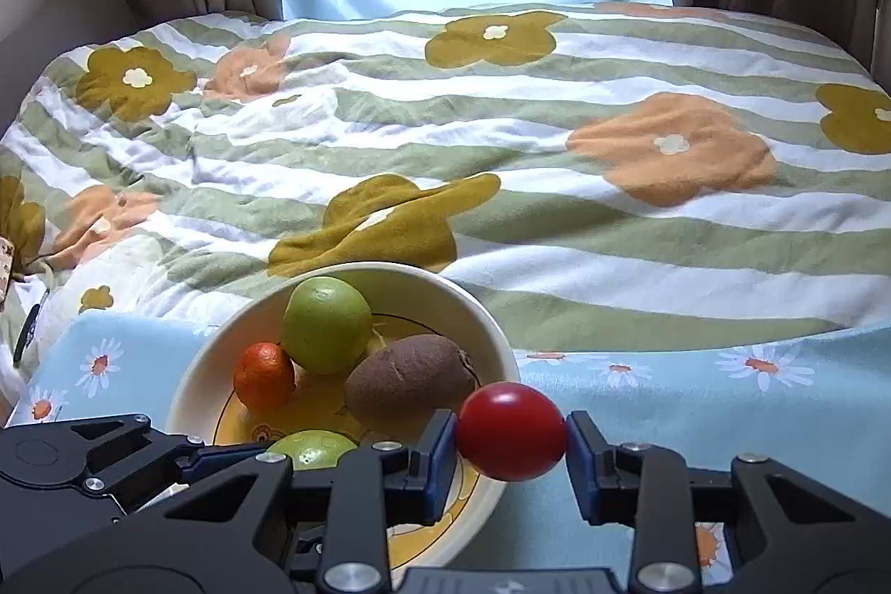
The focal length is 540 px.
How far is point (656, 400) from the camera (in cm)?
26.9
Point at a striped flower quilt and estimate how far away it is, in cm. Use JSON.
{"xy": [573, 144], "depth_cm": 72.3}
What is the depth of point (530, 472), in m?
0.133
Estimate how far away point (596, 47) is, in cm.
88.0
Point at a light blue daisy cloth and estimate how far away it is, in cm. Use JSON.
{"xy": [823, 401], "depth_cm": 25.2}
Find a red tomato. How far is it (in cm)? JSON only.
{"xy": [512, 442], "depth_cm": 13.0}
